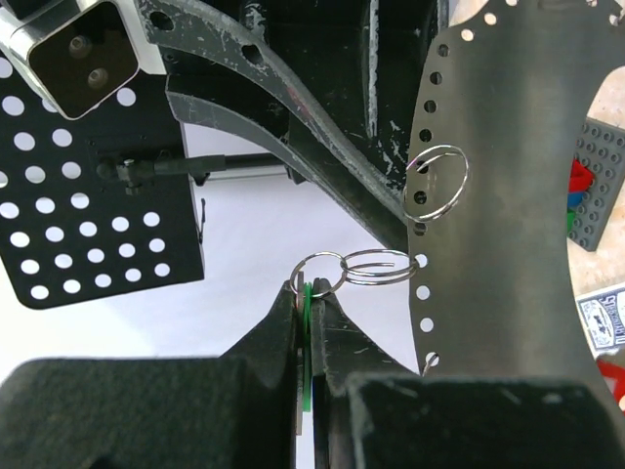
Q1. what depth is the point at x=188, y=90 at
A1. 6.6 inches

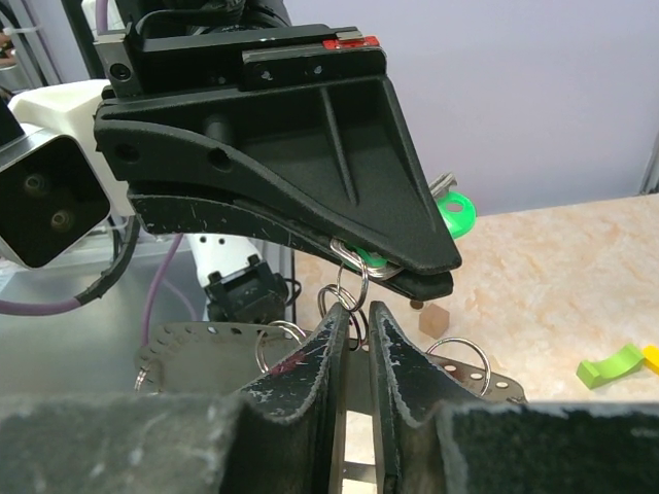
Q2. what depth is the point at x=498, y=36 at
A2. 26.1 inches

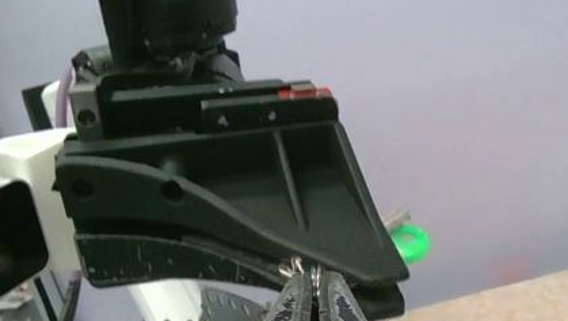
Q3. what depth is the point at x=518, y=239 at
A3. 31.9 inches

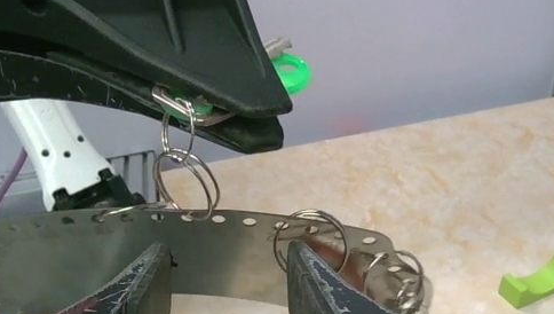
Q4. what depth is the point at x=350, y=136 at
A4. 31.3 inches

